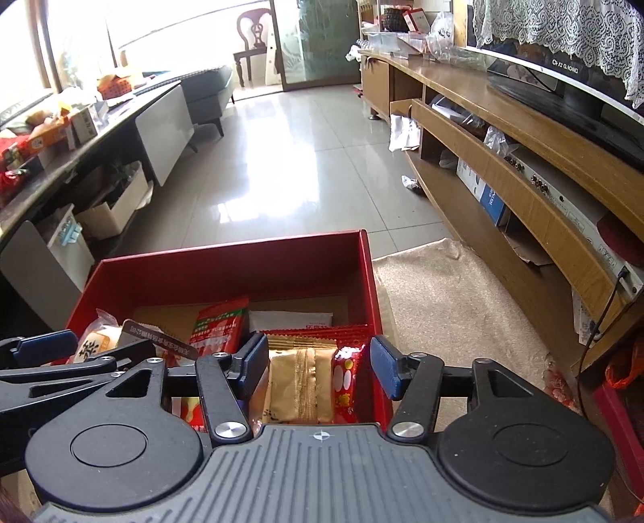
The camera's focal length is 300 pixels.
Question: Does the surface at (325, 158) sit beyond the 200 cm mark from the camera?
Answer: No

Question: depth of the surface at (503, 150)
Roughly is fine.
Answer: 40 cm

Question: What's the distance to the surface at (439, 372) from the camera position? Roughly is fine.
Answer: 8 cm

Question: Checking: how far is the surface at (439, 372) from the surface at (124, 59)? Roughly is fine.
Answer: 403 cm

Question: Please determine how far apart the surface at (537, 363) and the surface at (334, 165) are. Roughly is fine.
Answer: 99 cm

